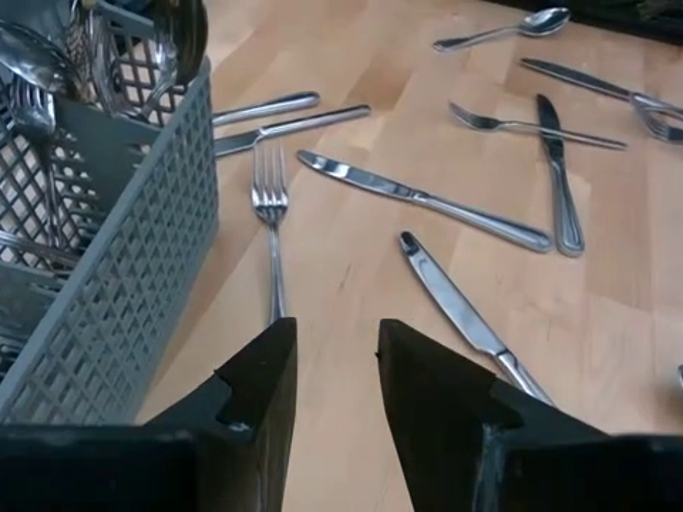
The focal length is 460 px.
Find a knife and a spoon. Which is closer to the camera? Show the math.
Knife: pixel (520, 233), depth ≈ 35.7 cm
Spoon: pixel (554, 22), depth ≈ 56.1 cm
Depths: 35.7 < 56.1
Answer: knife
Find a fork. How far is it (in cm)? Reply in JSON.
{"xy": [269, 175], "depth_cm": 38.9}
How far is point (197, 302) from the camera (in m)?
0.31
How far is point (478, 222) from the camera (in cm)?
36.2
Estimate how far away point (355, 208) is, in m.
0.37
